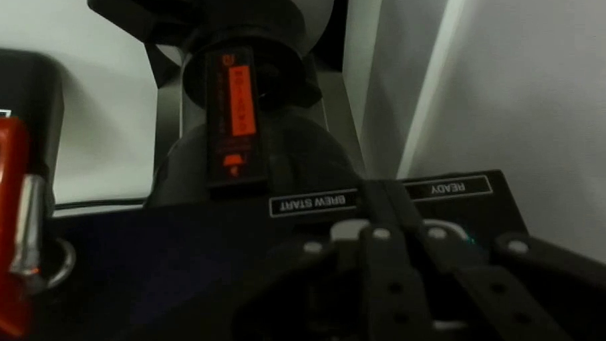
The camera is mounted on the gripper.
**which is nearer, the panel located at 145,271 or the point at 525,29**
The panel located at 145,271 is in front.

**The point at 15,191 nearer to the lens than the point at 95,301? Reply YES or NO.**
YES.

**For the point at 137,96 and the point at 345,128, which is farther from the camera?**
Probably the point at 137,96.

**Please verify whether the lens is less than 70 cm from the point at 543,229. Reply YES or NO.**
YES.

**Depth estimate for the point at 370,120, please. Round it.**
The point at 370,120 sits about 68 cm away.

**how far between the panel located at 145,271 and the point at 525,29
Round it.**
Approximately 25 cm.

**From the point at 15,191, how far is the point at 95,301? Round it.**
I get 5 cm.

